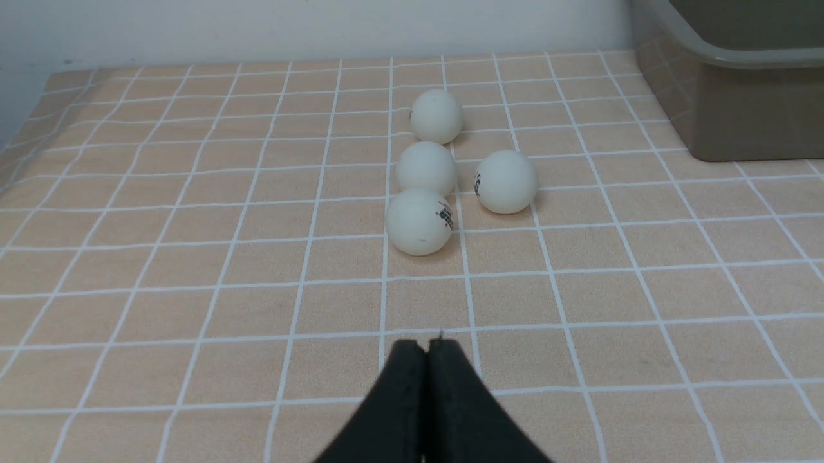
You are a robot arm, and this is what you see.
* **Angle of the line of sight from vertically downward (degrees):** 50 degrees
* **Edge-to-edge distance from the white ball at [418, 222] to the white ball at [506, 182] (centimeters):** 3.6 centimetres
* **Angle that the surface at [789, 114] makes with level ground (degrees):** 77 degrees
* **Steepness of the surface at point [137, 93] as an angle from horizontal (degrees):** 0 degrees
